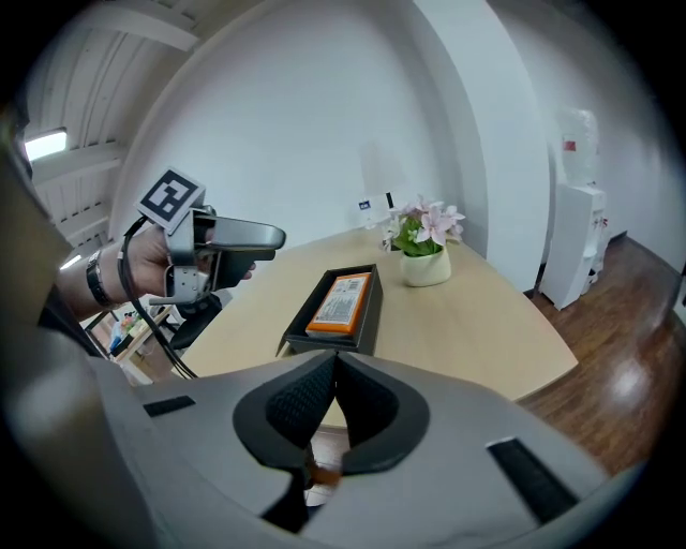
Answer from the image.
[INFO] the surface at x=450, y=183 depth: 80cm.
[INFO] the surface at x=359, y=309 range from camera: 26cm.
[INFO] the surface at x=223, y=242 depth: 14cm.
[INFO] lens-to-surface at x=198, y=307 distance: 114cm.
[INFO] distance between the surface at x=205, y=236 and the surface at x=342, y=311: 22cm.
[INFO] estimated 3D distance, the surface at x=223, y=297 to the surface at x=198, y=307: 39cm.
[INFO] distance from camera to the surface at x=223, y=297: 152cm.
[INFO] farther from camera (the surface at x=205, y=236 vs the surface at x=342, y=311): The surface at x=342, y=311.
